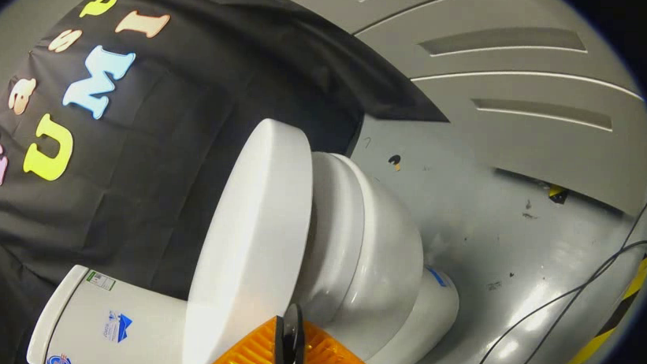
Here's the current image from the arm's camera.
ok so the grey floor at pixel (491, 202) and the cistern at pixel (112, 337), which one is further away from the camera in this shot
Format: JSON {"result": "grey floor"}
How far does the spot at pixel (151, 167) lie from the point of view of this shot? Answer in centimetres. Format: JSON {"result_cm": 83.3}
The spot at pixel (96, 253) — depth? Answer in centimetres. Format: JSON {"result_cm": 73.8}
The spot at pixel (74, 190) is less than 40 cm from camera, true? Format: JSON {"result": false}
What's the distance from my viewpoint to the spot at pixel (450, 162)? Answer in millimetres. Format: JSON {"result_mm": 717}
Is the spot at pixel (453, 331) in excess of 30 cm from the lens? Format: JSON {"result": true}
